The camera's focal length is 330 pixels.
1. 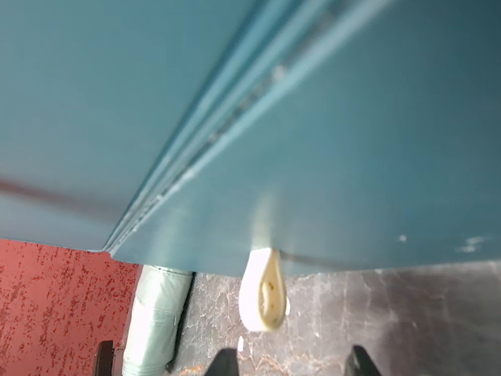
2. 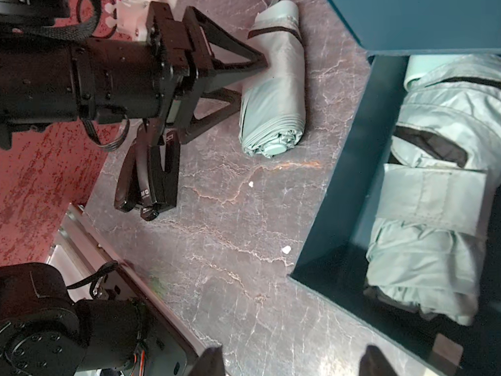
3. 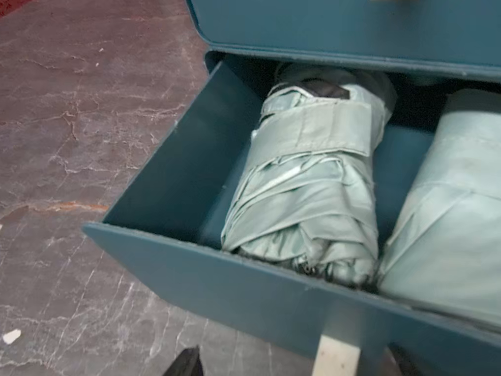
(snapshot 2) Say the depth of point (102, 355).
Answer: 34.0 centimetres
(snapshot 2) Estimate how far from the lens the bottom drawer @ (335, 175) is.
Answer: 21.0 centimetres
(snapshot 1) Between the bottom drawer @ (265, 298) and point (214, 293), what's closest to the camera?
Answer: the bottom drawer @ (265, 298)
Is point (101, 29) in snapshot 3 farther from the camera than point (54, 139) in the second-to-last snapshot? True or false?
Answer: false
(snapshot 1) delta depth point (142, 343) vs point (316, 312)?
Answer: 14.3 centimetres
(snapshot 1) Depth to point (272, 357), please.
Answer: 15.5 centimetres
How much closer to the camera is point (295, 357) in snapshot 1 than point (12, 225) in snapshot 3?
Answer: 9.1 centimetres
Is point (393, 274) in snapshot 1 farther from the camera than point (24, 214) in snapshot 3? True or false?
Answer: false
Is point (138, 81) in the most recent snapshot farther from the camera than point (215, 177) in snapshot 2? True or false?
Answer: false
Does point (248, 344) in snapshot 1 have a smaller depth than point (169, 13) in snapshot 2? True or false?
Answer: true
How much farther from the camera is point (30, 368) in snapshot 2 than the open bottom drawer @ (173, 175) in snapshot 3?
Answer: 11.6 centimetres
